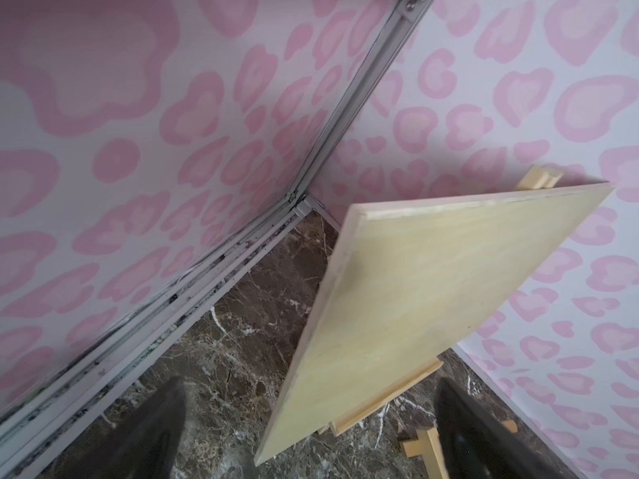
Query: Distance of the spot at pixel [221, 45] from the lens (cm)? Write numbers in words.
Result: eighteen centimetres
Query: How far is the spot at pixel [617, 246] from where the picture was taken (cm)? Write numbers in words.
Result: forty centimetres
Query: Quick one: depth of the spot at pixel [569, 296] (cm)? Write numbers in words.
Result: forty-six centimetres
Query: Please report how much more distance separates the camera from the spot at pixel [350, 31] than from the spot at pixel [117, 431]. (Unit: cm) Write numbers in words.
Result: twenty-five centimetres
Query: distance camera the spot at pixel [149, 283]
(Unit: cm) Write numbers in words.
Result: thirty-seven centimetres
